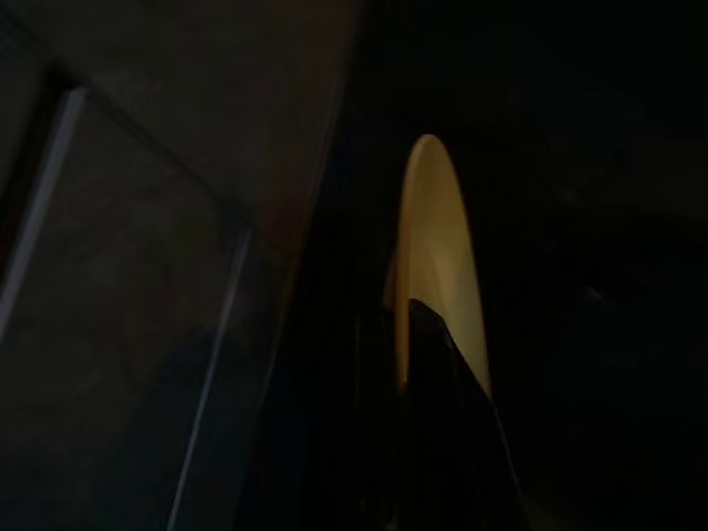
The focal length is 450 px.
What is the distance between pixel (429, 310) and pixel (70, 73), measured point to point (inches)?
7.6 in.
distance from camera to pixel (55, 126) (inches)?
7.5 in.
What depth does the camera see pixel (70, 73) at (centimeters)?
19.2 cm.
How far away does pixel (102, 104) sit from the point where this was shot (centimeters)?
21.2 cm.
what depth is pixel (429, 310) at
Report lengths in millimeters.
97 mm.
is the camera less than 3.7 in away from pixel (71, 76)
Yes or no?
No.
